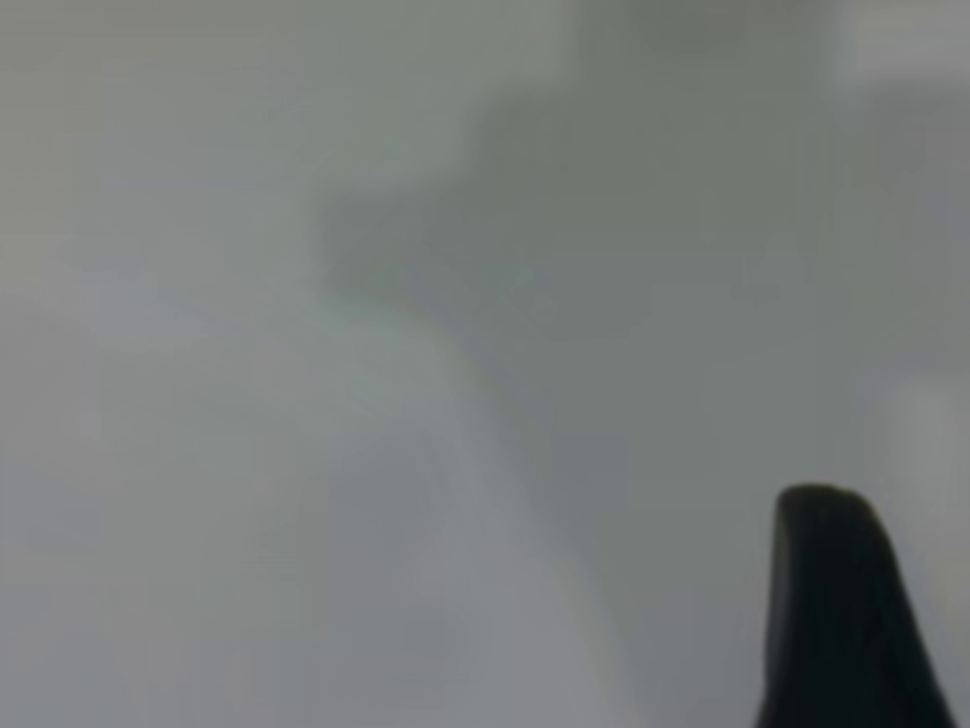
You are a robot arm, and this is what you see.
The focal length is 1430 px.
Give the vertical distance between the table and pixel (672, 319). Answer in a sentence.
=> Its height is 0.0 cm.
